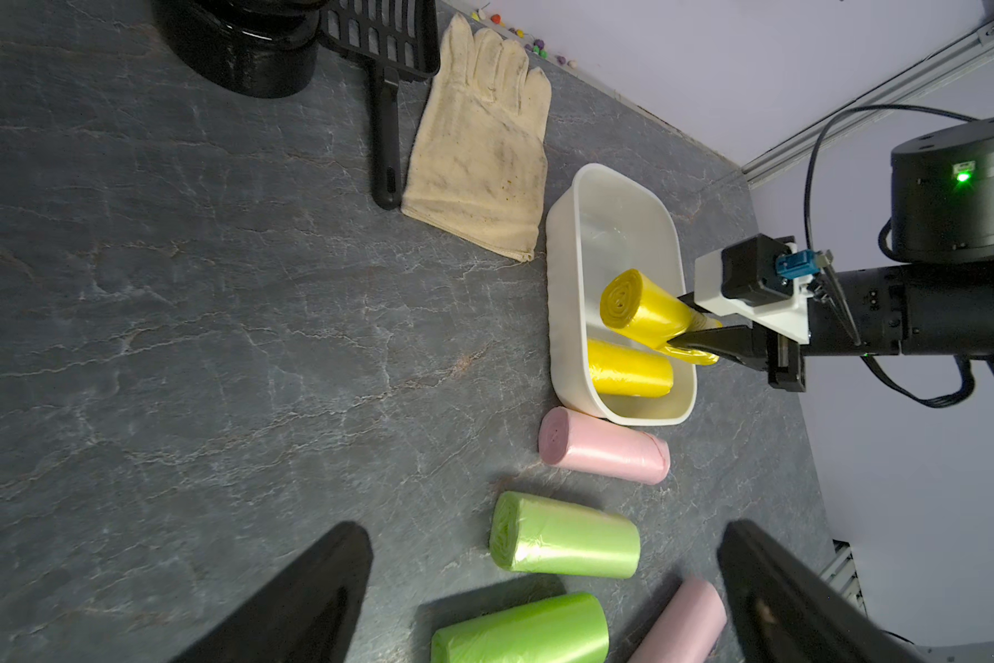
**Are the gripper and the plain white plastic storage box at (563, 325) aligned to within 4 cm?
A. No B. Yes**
A

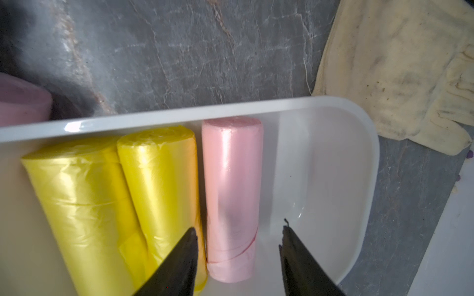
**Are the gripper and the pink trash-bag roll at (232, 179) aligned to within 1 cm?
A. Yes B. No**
B

